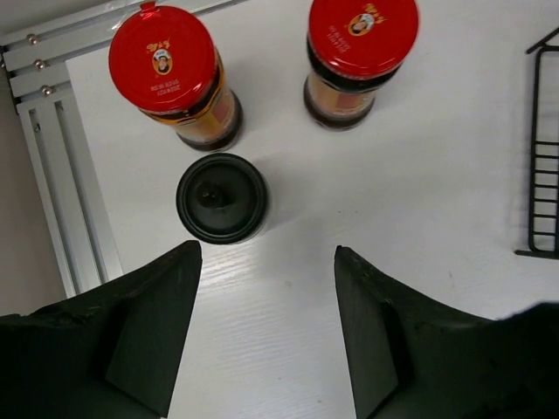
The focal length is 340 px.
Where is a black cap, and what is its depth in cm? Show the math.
Location: (222, 192)
Edges: (176, 198), (267, 198)
Span in the image = 267 - 176 = 91 px
Real span ≈ 6.0 cm
Distance from the camera = focal length · real span / span in the image = 340 · 6.0 / 91 = 22.4 cm
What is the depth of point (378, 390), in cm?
8.0
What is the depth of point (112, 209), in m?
0.343
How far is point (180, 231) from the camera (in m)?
0.339
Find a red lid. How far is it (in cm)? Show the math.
Location: (162, 54)
Edges: (116, 32), (208, 86)
Span in the image = √((208 - 116)² + (86 - 32)²) = 107 px
Real span ≈ 6.5 cm
Distance from the camera = focal length · real span / span in the image = 340 · 6.5 / 107 = 20.7 cm
